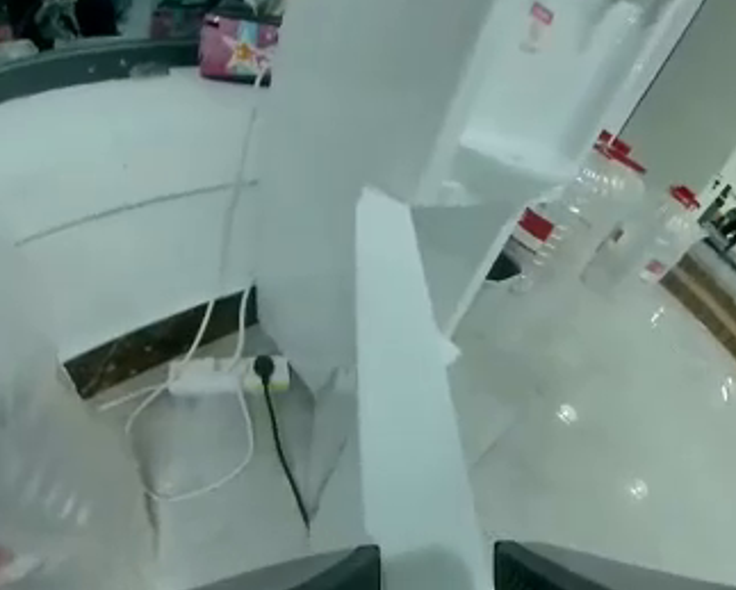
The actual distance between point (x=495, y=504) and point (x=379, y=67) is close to 60.2 cm.
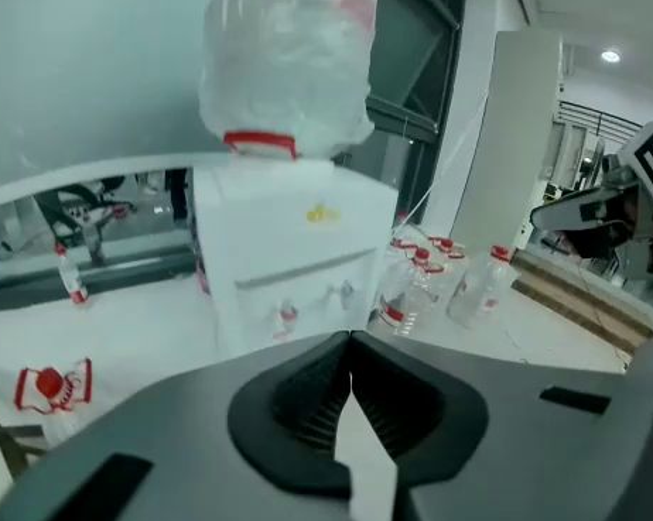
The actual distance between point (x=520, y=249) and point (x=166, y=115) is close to 275.3 cm.
